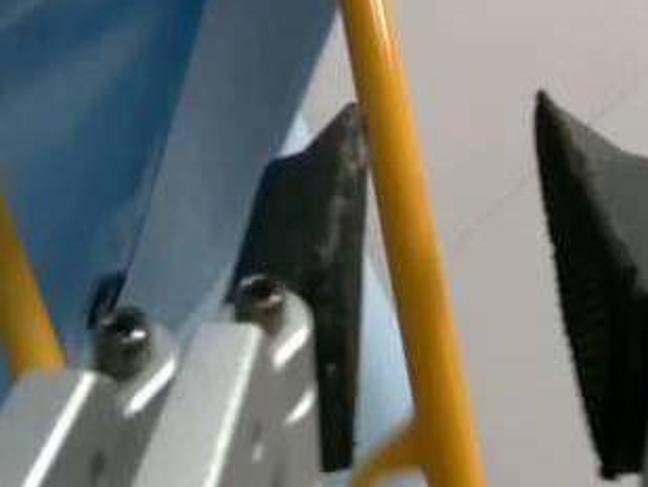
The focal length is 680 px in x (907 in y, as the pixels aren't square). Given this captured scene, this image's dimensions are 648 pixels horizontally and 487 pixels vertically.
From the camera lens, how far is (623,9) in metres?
0.59

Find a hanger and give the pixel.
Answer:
[386,204]

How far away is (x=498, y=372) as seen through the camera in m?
0.68

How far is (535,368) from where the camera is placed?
66.4 cm

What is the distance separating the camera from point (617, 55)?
59.4cm

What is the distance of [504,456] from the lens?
65.8 centimetres
